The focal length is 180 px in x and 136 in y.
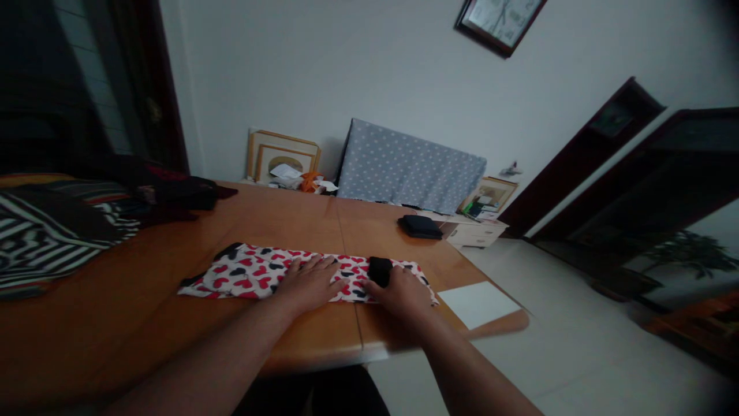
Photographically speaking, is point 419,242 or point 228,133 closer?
point 419,242

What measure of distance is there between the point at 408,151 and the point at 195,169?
153.2 cm

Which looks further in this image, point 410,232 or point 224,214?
point 410,232

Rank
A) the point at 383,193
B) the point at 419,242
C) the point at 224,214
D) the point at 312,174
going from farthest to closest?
the point at 383,193, the point at 312,174, the point at 419,242, the point at 224,214

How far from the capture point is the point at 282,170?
4.610 ft

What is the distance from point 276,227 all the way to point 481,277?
0.666m

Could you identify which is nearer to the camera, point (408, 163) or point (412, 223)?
point (412, 223)

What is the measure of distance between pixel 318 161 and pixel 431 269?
55.16 inches

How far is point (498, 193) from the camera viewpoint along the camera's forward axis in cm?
236.6

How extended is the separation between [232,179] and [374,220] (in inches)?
52.63

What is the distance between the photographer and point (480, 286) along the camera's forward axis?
0.498 m

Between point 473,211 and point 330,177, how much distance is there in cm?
172.0

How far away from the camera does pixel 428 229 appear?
2.405 ft

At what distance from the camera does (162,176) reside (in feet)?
1.611

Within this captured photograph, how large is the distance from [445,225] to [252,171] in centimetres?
181.3

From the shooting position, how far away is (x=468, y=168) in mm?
1660

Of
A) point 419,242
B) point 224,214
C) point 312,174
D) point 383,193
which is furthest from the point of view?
point 383,193

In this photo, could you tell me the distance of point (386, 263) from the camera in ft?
1.571

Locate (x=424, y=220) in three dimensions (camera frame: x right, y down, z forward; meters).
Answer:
(0.223, 0.038, 0.766)

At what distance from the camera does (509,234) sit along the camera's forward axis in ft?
9.902

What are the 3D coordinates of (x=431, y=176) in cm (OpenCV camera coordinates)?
(52.9, -42.4, 160.6)

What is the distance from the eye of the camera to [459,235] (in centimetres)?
201.4

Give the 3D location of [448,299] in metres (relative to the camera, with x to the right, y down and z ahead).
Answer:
(0.178, 0.266, 0.428)
